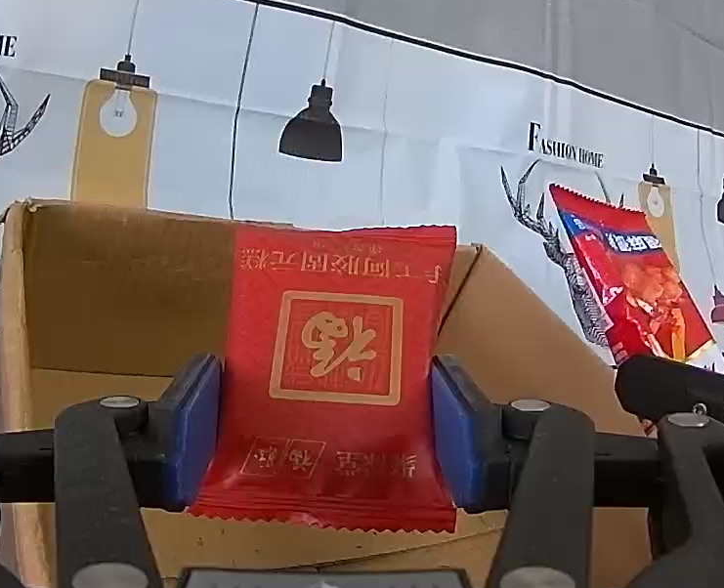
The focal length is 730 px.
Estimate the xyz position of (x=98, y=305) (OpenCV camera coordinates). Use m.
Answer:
(-0.134, 0.008, 0.354)

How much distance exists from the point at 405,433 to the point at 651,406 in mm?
94

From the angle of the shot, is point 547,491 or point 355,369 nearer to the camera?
point 547,491

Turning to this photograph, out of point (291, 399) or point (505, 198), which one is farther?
point (505, 198)

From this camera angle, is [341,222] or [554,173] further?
[554,173]

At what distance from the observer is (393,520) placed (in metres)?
0.134

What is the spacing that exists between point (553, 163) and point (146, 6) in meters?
0.441

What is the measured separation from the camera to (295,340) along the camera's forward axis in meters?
0.138

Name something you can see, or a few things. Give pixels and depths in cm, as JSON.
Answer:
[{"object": "red square packet", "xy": [339, 341], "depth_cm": 13.8}, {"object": "open cardboard box", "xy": [114, 287], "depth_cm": 35.2}]

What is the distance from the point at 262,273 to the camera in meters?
0.139

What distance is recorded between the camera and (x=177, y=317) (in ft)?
1.246

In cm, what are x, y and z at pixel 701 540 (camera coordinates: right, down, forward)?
(3.6, 2.7, 6.8)

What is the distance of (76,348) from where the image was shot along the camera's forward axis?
0.365 m

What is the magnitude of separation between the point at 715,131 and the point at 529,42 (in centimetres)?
36.9

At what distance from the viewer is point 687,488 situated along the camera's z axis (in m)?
0.078

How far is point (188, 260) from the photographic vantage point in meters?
0.359

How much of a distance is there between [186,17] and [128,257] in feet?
0.926

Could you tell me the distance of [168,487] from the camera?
0.322 ft
